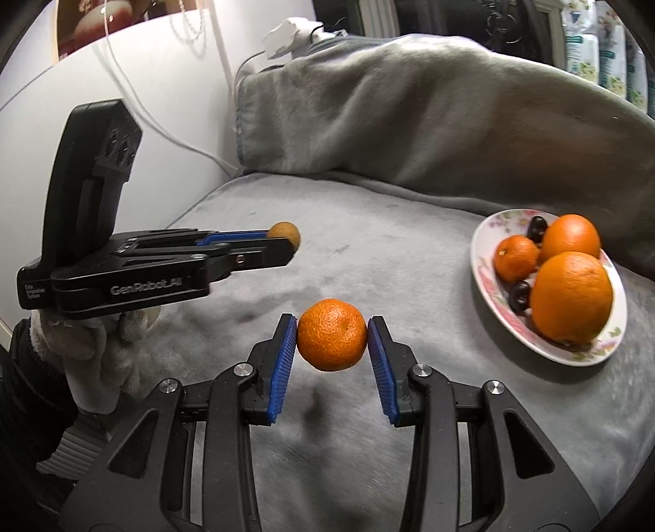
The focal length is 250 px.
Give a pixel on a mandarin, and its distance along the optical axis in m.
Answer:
(332,334), 0.111 m

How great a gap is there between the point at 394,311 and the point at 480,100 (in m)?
0.227

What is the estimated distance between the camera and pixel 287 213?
0.329 m

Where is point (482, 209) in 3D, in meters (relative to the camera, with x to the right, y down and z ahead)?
(0.189, -0.061, 0.266)

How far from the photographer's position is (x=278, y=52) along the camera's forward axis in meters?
0.307

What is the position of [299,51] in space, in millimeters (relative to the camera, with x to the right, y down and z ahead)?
(-46, -328, 298)

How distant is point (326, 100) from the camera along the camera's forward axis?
288 mm

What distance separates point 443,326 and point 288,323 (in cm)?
12.5

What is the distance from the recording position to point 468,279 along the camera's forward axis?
0.659 feet

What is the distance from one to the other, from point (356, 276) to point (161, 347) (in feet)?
0.665

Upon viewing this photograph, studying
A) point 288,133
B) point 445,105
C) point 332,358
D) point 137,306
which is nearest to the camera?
point 137,306

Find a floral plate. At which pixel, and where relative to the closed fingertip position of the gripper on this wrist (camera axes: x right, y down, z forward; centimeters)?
(483,262), offset (12.7, -3.3, 5.2)

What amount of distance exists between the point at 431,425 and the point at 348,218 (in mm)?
262

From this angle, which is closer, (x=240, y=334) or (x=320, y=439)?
(x=320, y=439)

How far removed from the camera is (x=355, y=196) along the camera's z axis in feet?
1.091

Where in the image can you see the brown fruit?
(285, 233)

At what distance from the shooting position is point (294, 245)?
0.172 m

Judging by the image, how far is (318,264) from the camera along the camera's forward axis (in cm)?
24.9

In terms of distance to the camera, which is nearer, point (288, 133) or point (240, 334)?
point (240, 334)

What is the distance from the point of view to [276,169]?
427 mm
